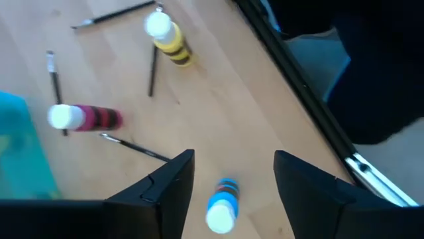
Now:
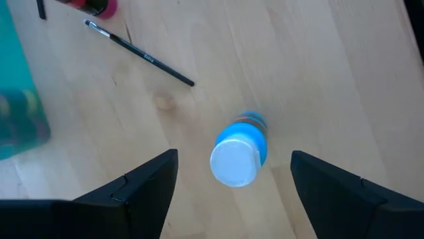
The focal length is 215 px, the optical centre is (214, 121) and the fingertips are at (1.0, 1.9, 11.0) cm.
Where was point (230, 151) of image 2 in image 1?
[217, 212]
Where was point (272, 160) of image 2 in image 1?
[247, 209]
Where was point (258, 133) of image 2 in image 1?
[232, 198]
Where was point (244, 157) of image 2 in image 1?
[225, 215]
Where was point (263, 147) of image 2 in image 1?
[235, 206]
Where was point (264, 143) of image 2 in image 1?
[236, 203]
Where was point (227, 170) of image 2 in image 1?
[217, 224]
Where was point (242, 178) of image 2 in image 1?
[225, 227]
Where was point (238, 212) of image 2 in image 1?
out of view
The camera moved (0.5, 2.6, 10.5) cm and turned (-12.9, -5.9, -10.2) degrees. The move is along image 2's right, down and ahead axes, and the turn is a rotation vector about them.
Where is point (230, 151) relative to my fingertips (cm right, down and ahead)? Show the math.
Same point in image 1: (217, 212)
Lens distortion: small, but there's too little parallax to triangulate reliably
Depth by eye ≈ 11.7 cm
Right of the camera = (x - centre x) × depth / focal length = (230 - 214) × 11.7 / 215 = 0.9 cm
Down from the camera = (y - centre y) × depth / focal length = (151 - 121) × 11.7 / 215 = 1.6 cm
From the fingertips = (right, down, depth) - fingertips = (0.9, 1.6, 11.7) - (1.0, 1.9, 11.0) = (-0.1, -0.3, 0.7) cm
If I closed now, would that point be between the fingertips? maybe
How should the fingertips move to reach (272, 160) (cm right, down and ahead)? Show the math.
Same point in image 1: (247, 209)
Lens distortion: small
With the camera's turn undone = (247, 209) rotated by (12.9, 5.9, 10.2) degrees = (256, 164)
Parallax in x = 256 - 272 = -16 px
Pixels from centre = 256 - 214 = 42 px
Depth = (focal length × move right - pixels from centre × move ahead) / parallax = (215 × 0.5 - 42 × 10.5) / (-16) = (107.5 - 441) / (-16) = -333.5 / (-16) = 20.8 cm
Right of the camera = (x - centre x) × depth / focal length = (272 - 214) × 20.8 / 215 = 5.6 cm
Down from the camera = (y - centre y) × depth / focal length = (160 - 121) × 20.8 / 215 = 3.8 cm
From the fingertips = (right, down, depth) - fingertips = (5.6, 3.8, 20.8) - (1.0, 1.9, 11.0) = (4.6, 1.9, 9.8) cm
If I closed now, would that point be between the fingertips? no
